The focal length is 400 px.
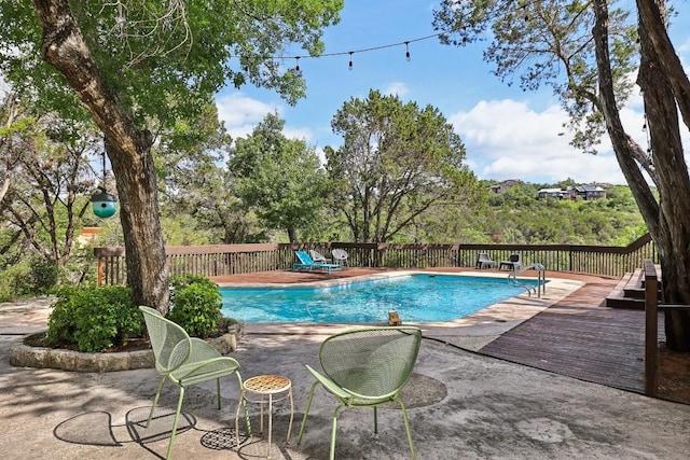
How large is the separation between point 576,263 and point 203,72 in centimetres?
1063

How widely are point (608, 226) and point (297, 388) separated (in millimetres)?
24083

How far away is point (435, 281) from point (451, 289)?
0.87 m

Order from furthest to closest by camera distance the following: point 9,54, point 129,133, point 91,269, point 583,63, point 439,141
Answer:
point 439,141
point 91,269
point 583,63
point 9,54
point 129,133

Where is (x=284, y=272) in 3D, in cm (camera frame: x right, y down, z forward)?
(-181, 125, 1181)

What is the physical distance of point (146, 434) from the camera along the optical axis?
7.55 ft

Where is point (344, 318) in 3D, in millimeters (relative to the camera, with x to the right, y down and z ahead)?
(-11, 1741, 7816)

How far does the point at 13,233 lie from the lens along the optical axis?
9.95 meters

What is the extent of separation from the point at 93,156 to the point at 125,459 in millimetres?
8881

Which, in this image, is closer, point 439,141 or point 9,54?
point 9,54

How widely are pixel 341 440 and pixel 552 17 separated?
307 inches

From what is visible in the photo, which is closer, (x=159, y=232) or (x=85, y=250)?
(x=159, y=232)

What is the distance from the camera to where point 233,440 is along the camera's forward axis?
224cm

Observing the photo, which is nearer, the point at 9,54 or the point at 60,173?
the point at 9,54

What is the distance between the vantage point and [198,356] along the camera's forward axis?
265cm

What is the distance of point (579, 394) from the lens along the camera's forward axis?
9.57 ft

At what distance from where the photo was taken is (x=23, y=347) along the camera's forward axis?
3562 millimetres

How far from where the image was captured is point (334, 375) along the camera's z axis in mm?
2129

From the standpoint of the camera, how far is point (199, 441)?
2.22m

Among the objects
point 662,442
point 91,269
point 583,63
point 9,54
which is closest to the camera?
point 662,442

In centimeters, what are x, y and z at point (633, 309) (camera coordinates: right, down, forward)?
(432, 119, 594)

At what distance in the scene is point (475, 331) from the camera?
15.6 ft

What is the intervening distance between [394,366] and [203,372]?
1162mm
